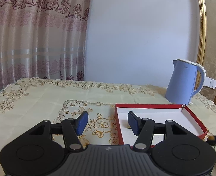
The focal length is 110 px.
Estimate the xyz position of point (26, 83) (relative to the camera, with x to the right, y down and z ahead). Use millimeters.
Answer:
(-457, -23, 506)

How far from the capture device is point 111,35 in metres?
1.125

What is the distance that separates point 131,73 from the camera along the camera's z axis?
118.4 cm

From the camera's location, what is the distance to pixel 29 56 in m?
0.668

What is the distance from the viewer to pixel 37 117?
0.299 meters

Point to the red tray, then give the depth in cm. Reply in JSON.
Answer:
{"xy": [185, 119], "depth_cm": 36.4}

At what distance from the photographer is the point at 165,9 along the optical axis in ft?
2.641

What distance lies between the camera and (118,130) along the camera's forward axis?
28.2 centimetres

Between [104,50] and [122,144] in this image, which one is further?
[104,50]

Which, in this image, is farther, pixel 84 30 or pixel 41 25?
pixel 84 30

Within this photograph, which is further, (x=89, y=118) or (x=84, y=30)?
(x=84, y=30)

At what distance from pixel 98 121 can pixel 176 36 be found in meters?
1.061

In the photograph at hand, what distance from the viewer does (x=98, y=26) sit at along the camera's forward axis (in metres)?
1.142

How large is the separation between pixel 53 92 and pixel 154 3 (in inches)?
47.38

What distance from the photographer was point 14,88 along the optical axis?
17.12 inches

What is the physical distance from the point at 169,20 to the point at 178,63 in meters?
0.704

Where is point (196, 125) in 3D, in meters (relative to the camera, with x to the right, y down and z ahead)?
(0.340, 0.145, 0.309)

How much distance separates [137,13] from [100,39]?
1.716ft
